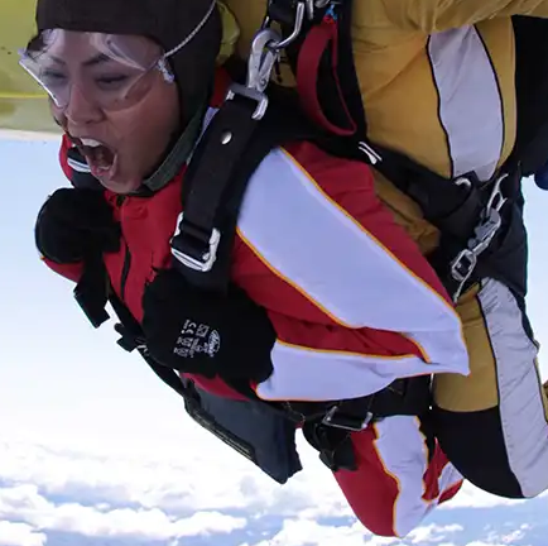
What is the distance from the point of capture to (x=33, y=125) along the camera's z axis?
603 centimetres

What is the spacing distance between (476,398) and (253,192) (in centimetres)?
144

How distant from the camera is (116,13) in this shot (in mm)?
2221

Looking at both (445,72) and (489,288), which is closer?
(445,72)

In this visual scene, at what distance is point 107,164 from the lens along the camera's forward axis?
2.40 metres

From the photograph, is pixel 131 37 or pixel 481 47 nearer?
pixel 131 37

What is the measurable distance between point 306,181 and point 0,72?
3.43 metres

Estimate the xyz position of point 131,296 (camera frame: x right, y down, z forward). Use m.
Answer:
(-0.43, 0.07, 2.97)

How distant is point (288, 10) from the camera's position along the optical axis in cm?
226

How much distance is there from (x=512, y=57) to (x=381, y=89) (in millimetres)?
551

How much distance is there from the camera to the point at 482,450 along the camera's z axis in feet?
11.1

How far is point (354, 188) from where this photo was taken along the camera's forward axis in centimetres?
241

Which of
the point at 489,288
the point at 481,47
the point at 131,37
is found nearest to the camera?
the point at 131,37

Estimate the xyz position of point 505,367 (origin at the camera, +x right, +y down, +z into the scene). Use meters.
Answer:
(0.78, 0.31, 3.35)

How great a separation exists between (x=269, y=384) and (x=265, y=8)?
3.16 feet

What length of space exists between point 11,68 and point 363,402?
118 inches

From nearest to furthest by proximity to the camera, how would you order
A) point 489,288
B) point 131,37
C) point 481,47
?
point 131,37
point 481,47
point 489,288

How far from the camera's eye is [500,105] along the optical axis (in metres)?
2.82

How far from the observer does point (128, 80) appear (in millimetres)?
2291

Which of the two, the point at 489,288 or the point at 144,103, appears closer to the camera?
the point at 144,103

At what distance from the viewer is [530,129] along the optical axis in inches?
127

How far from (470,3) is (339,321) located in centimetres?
85

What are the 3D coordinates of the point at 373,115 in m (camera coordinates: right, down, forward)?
(0.26, -0.42, 2.59)
